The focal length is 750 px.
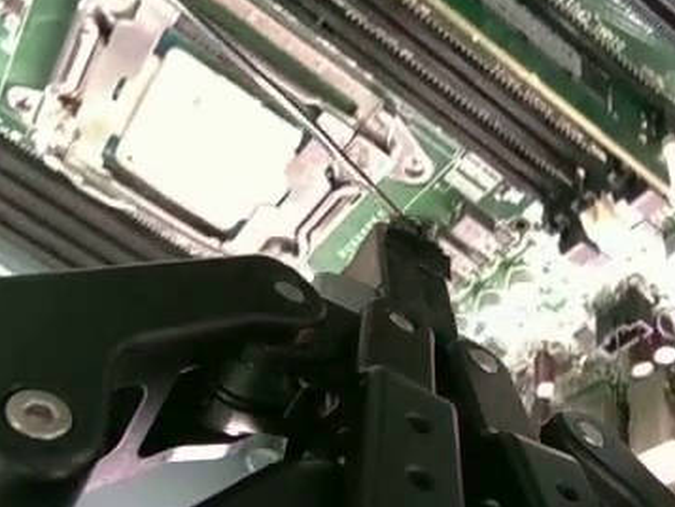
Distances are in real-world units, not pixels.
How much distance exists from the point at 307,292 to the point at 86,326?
39 mm

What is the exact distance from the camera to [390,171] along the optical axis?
19.4 cm

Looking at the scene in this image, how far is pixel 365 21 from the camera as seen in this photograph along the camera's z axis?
0.560ft

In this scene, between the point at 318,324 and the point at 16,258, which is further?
the point at 16,258

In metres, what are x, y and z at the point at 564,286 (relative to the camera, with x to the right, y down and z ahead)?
(0.063, 0.009, 0.208)

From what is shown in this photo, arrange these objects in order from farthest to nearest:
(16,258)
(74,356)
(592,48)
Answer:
(16,258), (592,48), (74,356)

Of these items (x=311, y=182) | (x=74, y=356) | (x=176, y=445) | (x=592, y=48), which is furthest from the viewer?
(x=311, y=182)

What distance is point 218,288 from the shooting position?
4.19 inches

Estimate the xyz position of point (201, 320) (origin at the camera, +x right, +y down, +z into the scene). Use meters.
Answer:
(-0.018, 0.009, 0.098)

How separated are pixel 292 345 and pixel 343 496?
0.033 meters

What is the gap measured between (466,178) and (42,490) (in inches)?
5.70

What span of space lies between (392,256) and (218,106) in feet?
0.229

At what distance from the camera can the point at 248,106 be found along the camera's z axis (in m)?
0.187

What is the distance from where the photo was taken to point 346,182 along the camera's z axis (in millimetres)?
196

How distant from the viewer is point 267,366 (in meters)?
0.109

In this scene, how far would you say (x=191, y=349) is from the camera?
0.098 m

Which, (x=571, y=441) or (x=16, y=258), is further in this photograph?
(x=16, y=258)

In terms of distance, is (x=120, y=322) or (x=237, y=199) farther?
(x=237, y=199)

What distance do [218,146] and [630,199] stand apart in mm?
101

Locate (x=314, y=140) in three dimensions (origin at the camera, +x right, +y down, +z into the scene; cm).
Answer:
(-0.6, -2.8, 18.9)

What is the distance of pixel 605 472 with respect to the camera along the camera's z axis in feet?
0.361

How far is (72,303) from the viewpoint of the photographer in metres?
0.089

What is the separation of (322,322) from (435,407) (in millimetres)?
27
